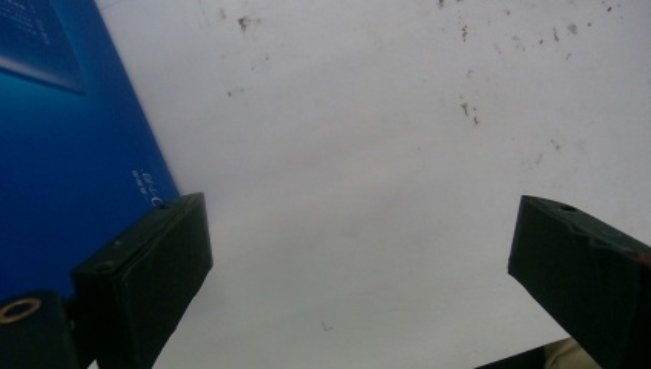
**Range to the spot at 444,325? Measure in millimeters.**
219 millimeters.

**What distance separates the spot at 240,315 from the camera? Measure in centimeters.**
22.3 centimeters.

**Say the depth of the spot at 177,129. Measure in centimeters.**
21.1 centimeters.

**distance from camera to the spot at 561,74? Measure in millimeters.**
199 millimeters.

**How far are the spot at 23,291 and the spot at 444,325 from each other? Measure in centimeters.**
21.6 centimeters.

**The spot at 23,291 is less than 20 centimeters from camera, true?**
Yes.

